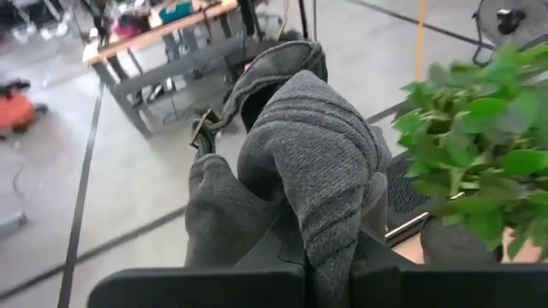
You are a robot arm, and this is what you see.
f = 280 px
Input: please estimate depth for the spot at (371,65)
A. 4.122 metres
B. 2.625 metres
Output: B.
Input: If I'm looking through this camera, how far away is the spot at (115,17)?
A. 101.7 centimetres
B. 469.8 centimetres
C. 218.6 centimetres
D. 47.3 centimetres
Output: C.
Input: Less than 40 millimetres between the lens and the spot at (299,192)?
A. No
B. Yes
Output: A.
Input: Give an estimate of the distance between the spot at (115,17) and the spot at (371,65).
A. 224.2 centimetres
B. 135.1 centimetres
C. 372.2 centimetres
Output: A.
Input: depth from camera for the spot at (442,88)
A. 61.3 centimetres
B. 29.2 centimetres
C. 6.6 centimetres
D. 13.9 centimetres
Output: B.
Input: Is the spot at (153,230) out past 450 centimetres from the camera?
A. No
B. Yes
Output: A.
